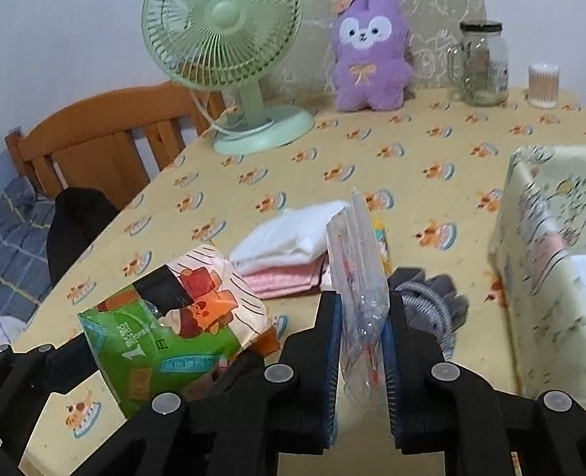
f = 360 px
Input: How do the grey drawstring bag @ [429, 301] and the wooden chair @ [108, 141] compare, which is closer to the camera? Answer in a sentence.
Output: The grey drawstring bag is the nearer one.
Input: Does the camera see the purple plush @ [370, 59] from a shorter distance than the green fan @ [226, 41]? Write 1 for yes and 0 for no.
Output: 0
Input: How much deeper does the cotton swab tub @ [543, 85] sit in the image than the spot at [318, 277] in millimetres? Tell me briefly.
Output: by 186 millimeters
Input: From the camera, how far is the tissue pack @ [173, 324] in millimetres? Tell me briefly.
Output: Maybe 136 millimeters.
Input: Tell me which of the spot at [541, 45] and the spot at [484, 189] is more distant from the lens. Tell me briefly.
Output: The spot at [541, 45], I'd say.
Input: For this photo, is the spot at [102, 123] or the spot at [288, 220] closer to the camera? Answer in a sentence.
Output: Pretty sure it's the spot at [288, 220].
